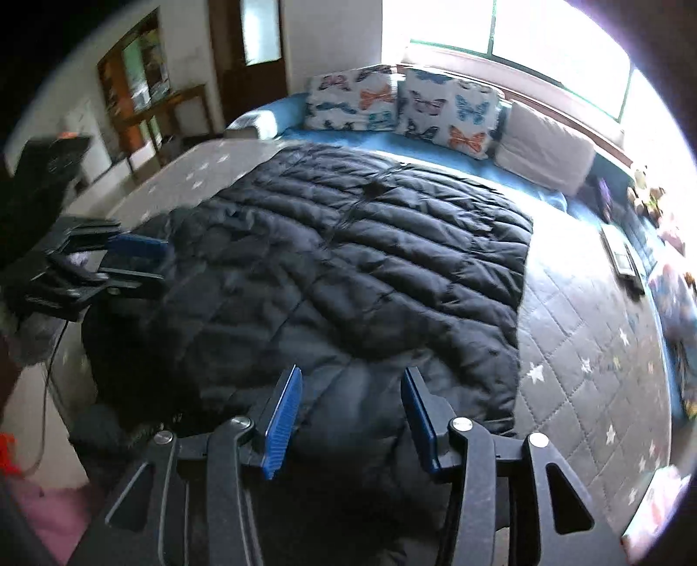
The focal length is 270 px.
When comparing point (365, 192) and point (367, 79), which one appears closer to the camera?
point (365, 192)

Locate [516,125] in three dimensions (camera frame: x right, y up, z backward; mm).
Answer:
(859, 886, -955)

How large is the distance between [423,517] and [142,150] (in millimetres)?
3799

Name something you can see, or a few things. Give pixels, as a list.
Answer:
- window [544,39]

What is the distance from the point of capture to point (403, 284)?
0.739 feet

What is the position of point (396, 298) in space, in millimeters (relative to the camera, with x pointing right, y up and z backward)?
(38, -1, -216)

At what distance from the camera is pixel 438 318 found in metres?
0.201

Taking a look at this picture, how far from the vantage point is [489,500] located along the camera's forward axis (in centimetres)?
4.2

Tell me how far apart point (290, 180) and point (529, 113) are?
1.393 metres

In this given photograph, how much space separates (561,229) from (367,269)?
371 mm

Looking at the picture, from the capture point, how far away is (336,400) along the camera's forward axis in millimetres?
159

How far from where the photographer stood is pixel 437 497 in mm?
119

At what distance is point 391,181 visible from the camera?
344 mm

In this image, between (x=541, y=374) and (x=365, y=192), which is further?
(x=365, y=192)

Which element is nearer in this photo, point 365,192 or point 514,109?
point 365,192

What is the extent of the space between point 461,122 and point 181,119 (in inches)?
97.64

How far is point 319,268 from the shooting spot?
0.241 meters

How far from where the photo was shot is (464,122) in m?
1.063
